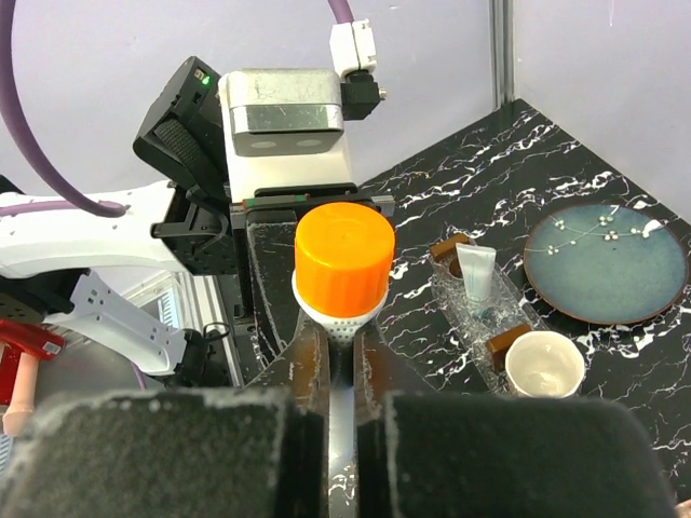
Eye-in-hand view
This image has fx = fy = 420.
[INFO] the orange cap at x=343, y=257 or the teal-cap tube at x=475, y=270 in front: the orange cap
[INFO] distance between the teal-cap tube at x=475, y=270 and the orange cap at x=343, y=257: 18in
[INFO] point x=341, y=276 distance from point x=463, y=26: 32in
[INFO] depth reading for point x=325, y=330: 5in
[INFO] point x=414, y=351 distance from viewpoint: 26in
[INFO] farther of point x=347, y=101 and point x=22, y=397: point x=22, y=397
